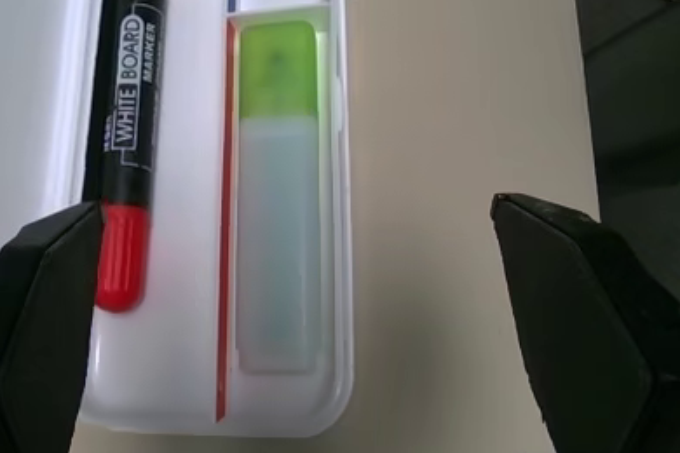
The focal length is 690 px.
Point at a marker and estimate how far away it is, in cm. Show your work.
Location: (133, 121)
Edges: (104, 136), (153, 139)
Apparent span = sqrt((153 - 104)^2 + (139 - 136)^2) = 49 px
True span ≈ 1.6 cm
Distance from the camera = focal length * true span / apparent span = 690 * 1.6 / 49 = 22.5 cm
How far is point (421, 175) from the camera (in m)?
0.215
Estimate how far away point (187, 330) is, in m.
0.211
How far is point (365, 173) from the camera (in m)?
0.220
